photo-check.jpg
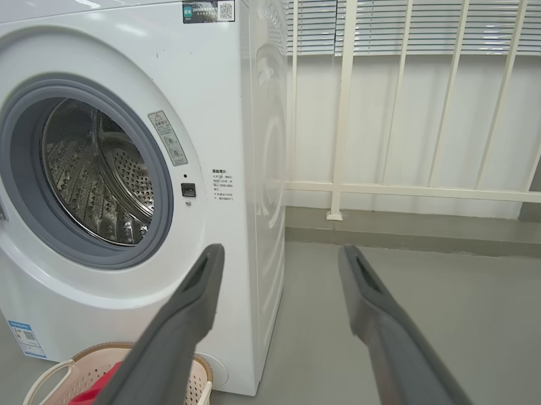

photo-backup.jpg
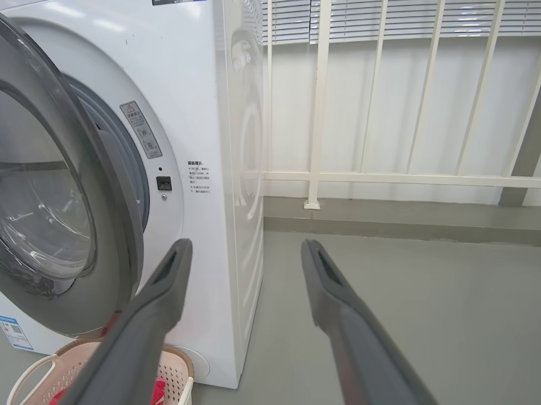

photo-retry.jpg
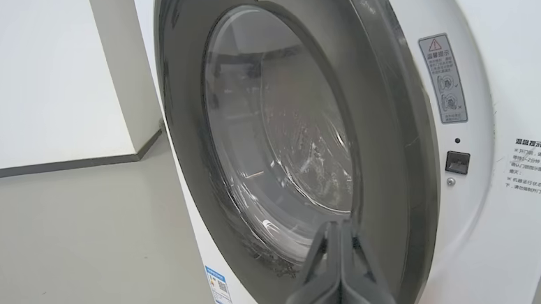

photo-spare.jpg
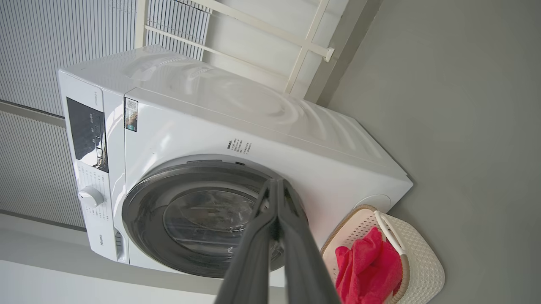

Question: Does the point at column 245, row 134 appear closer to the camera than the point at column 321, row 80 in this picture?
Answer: Yes

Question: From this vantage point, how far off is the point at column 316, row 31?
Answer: 1.23 meters

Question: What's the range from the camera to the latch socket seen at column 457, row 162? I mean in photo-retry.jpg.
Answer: 0.33 meters

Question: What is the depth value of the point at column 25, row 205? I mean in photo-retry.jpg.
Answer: 1.59 meters

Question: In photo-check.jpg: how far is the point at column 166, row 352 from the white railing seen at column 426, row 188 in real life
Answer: 1.43 meters

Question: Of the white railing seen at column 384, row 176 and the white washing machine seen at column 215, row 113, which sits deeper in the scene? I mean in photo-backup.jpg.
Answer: The white railing

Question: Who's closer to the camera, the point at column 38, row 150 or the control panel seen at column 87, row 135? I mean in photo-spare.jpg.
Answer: The control panel seen at column 87, row 135

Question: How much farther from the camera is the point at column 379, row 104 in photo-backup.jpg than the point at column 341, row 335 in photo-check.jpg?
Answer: 0.51 meters

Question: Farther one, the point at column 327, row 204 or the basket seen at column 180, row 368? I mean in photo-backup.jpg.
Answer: The point at column 327, row 204

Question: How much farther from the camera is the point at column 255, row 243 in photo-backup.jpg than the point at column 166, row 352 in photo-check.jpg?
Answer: 0.69 meters

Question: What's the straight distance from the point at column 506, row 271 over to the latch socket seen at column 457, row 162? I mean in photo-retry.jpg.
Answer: 0.12 meters

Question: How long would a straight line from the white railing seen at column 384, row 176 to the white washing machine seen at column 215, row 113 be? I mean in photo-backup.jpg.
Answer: 1.12 meters

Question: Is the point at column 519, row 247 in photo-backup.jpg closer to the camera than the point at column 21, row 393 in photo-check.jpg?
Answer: No

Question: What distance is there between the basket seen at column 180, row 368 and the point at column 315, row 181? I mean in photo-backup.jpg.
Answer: 1.02 meters

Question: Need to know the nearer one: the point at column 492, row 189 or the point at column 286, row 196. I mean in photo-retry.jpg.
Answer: The point at column 492, row 189

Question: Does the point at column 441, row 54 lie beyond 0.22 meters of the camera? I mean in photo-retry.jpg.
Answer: Yes

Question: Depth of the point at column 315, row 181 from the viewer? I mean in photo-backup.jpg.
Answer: 1.34 meters

